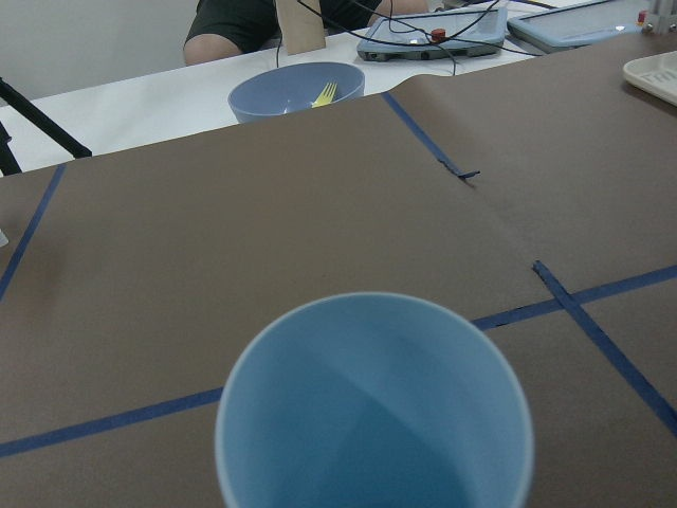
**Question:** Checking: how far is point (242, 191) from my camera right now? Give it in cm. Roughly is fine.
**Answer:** 48 cm

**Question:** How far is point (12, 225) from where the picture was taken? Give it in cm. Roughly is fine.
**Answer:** 49 cm

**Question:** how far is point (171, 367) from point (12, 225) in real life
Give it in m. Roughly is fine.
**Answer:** 0.29 m

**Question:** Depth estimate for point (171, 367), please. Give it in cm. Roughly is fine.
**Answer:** 32 cm

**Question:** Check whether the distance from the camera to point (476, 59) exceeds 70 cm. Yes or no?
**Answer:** Yes

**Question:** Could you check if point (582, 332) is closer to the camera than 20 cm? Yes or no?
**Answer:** No

